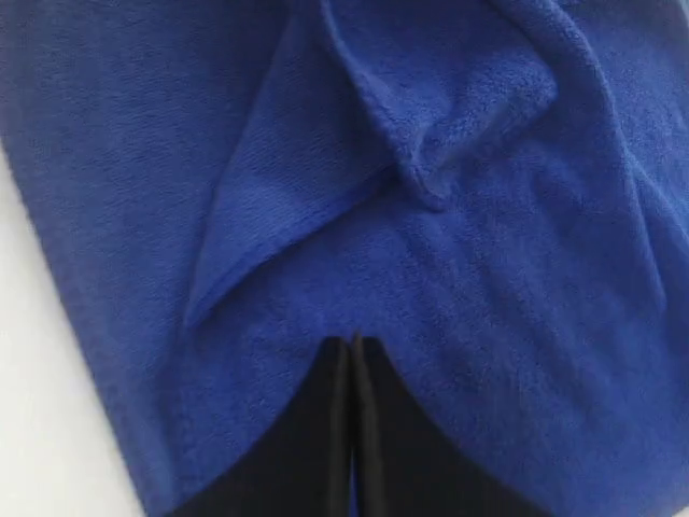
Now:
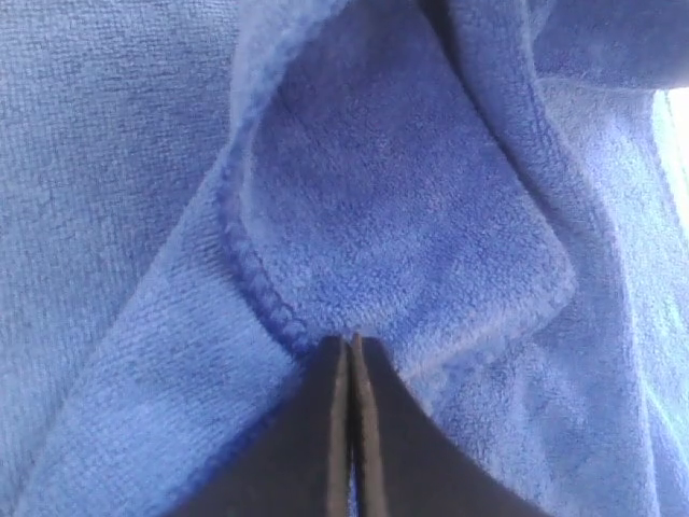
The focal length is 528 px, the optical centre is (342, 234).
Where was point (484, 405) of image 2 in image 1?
[496, 186]
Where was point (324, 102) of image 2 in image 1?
out of view
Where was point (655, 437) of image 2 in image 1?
[649, 208]
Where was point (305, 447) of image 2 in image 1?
on the gripper
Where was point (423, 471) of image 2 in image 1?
on the gripper
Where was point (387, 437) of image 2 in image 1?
on the gripper
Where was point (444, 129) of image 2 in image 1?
out of view
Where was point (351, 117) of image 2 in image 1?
out of view
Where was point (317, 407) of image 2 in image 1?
on the gripper
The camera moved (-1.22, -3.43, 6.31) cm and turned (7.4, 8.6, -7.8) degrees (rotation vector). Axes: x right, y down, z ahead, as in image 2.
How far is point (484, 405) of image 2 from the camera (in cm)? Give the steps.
In image 1: (496, 186)
Lens distortion: small
Without the rotation = (496, 186) rotated by (-7.4, -8.6, 7.8) degrees = (413, 270)
Disparity in y = 270 - 405 = -135 px
Pixels from centre = 270 - 234 = 36 px
Depth = (focal length * move down - pixels from centre * move ahead) / disparity = (528 * (-3.43) - 36 * 6.31) / (-135) = (-1811.04 - 227.16) / (-135) = -2038.2 / (-135) = 15.1 cm
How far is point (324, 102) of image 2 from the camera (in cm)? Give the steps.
In image 1: out of view, so can't triangulate
Depth by eye: about 13.6 cm
